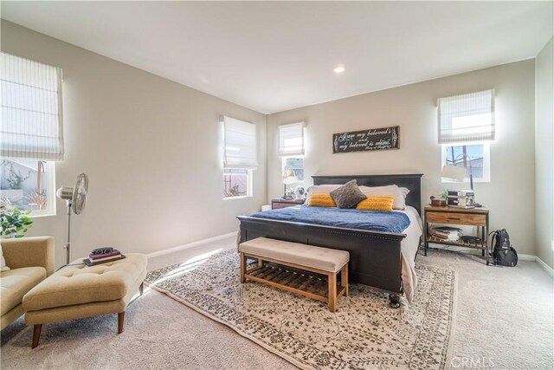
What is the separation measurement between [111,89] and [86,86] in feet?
0.85

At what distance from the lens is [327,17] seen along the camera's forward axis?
2.30 metres

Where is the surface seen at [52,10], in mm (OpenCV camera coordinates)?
(-2173, -1683, 2217)

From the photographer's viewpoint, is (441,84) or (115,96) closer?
(115,96)

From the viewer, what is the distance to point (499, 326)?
1.81 m

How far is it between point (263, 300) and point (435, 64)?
3858 mm

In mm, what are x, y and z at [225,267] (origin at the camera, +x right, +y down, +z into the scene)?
(-680, 1086, 3025)

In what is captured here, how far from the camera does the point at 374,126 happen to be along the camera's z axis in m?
4.29

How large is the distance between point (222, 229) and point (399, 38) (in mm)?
4089

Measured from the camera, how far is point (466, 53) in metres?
2.98

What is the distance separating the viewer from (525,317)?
6.31 ft

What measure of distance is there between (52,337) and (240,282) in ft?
5.02

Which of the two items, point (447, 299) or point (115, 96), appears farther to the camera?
point (115, 96)

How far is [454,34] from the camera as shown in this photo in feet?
8.44

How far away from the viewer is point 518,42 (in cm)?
276

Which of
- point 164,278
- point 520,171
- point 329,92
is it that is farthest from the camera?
point 329,92

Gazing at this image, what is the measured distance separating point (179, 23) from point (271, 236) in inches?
101

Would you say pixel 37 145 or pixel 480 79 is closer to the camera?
pixel 37 145

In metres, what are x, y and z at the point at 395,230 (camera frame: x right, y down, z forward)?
(1.16, 0.44, 2.25)

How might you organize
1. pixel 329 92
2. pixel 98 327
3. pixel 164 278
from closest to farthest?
pixel 98 327 → pixel 164 278 → pixel 329 92

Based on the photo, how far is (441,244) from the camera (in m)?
3.64

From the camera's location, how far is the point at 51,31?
2523 millimetres

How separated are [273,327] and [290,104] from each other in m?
4.28
